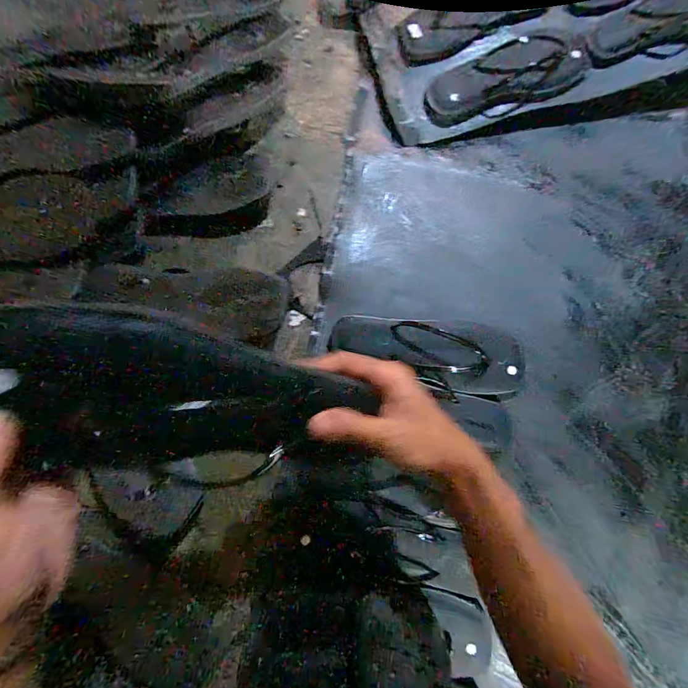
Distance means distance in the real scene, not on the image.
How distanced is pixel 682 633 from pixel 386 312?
0.428m

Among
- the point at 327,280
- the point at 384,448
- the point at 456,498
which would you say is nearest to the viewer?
the point at 384,448

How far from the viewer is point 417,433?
0.870 ft

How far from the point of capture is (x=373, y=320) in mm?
518

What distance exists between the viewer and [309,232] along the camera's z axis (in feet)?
1.749

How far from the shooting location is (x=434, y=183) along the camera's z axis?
0.556 metres

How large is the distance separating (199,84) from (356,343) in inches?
17.37

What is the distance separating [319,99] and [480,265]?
0.369 meters

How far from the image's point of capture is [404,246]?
1.752 ft

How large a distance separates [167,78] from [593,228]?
650 millimetres

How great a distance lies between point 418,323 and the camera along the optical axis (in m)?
0.514

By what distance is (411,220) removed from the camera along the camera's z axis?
54.2cm

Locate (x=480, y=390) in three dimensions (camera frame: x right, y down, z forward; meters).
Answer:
(0.184, 0.062, 0.486)

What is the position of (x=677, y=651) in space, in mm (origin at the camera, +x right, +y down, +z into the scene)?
(287, 265, 311)

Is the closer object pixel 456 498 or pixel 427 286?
pixel 456 498

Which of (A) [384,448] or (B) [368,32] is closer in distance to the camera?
(A) [384,448]

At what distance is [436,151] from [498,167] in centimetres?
10.0

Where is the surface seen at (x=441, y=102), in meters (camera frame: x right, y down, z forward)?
(0.152, -0.374, 0.559)

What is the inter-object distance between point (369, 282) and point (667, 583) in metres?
0.446

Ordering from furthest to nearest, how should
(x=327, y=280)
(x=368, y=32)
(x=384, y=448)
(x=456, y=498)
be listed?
(x=368, y=32) → (x=327, y=280) → (x=456, y=498) → (x=384, y=448)

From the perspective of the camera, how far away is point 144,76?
1.632ft

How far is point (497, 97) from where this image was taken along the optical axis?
55.3cm

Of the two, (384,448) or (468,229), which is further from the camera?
(468,229)
